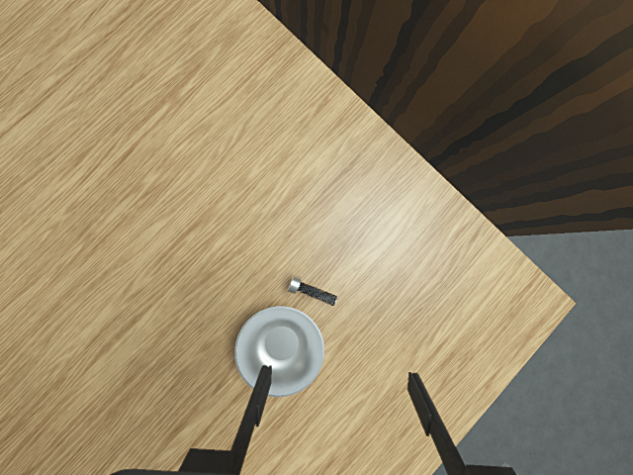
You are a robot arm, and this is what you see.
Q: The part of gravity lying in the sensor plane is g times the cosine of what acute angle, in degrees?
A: 86
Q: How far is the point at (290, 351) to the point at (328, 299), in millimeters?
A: 113
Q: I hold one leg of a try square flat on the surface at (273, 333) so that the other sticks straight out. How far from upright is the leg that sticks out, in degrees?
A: 0
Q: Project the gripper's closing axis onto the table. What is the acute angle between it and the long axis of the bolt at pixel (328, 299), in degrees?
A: 20
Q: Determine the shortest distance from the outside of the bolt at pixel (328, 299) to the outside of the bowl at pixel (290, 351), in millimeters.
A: 24
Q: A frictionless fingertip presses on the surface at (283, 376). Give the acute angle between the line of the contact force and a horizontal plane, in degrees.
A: 45
